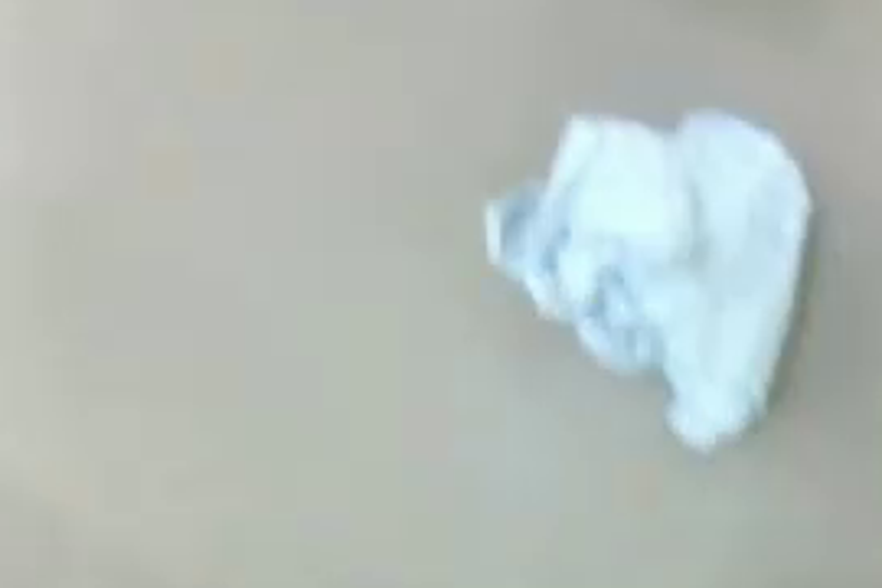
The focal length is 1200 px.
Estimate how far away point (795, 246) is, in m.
0.20
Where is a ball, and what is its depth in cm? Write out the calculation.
Pixel: (661, 266)
Edge pixels: (561, 136), (786, 340)
Apparent span = √((786 − 561)² + (340 − 136)²) = 304 px
Real span ≈ 5.3 cm
Distance = focal length × real span / apparent span = 1200 × 5.3 / 304 = 20.9 cm
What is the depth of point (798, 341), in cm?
22.0
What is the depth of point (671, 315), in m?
0.20
